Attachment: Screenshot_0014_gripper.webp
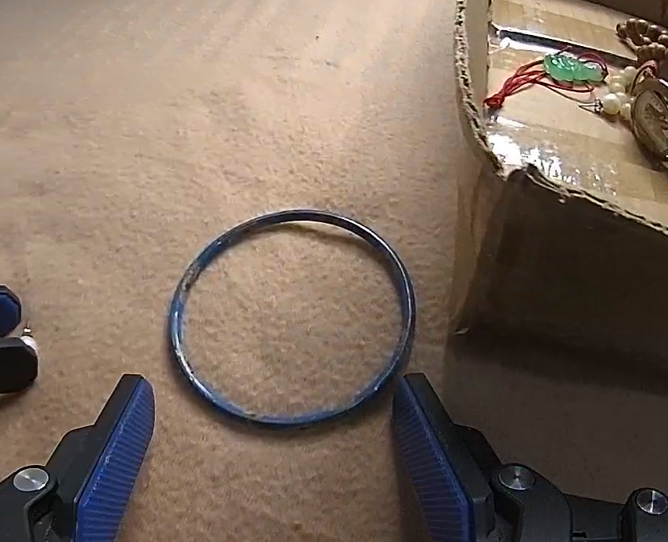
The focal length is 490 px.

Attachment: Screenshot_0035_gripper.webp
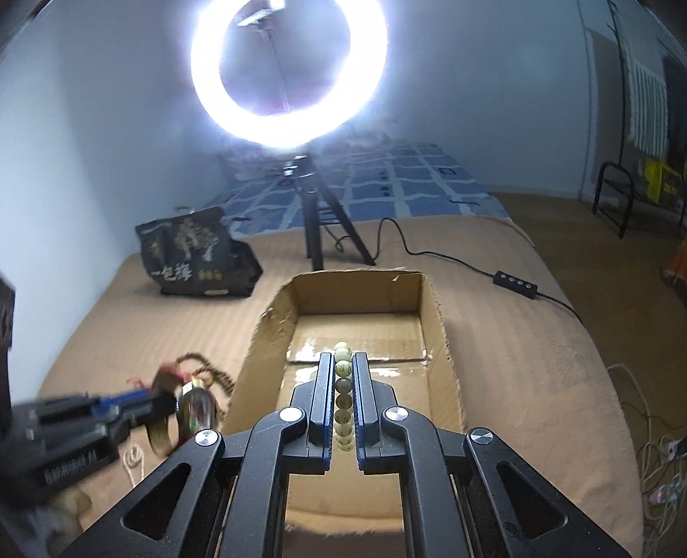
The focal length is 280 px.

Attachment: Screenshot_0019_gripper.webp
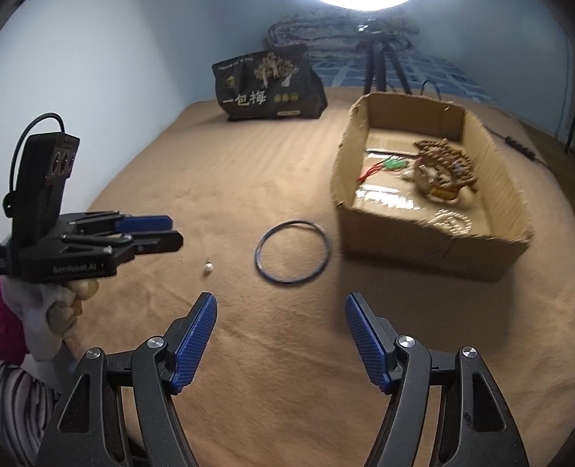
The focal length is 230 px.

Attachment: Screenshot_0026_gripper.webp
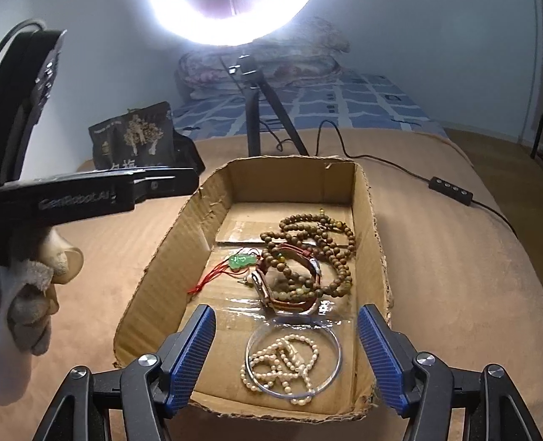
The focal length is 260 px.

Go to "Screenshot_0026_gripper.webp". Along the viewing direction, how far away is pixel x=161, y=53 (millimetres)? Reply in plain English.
Close to 907 mm.

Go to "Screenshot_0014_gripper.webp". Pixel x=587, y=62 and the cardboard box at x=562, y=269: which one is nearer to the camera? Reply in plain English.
The cardboard box at x=562, y=269, I think.

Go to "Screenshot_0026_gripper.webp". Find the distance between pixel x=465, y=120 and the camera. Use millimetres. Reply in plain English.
Looks like 1284 mm.

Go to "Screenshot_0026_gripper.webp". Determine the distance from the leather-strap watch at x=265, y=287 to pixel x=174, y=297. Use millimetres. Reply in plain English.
It comes to 83 mm.

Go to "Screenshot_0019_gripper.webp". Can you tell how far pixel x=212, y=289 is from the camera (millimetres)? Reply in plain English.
Estimated at 209 mm.

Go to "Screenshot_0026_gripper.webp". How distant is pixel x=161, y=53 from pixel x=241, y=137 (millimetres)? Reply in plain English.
Approximately 800 mm.

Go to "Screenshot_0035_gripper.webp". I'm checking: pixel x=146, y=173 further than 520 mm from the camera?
yes

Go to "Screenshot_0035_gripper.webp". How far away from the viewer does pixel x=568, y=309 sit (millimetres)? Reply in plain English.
Estimated at 294 mm.

